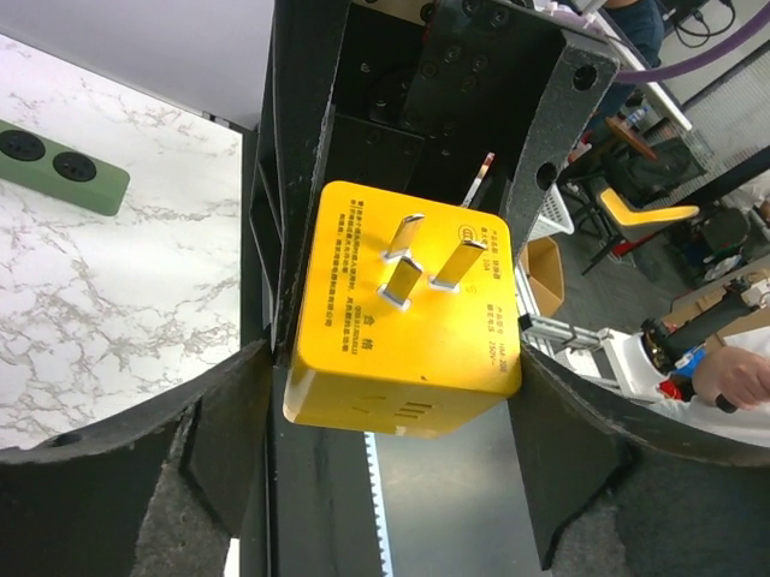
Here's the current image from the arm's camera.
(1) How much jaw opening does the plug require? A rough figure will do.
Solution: 2 inches
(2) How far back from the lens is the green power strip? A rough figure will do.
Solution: 18 inches
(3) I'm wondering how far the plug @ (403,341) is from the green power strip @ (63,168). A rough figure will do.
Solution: 19 inches
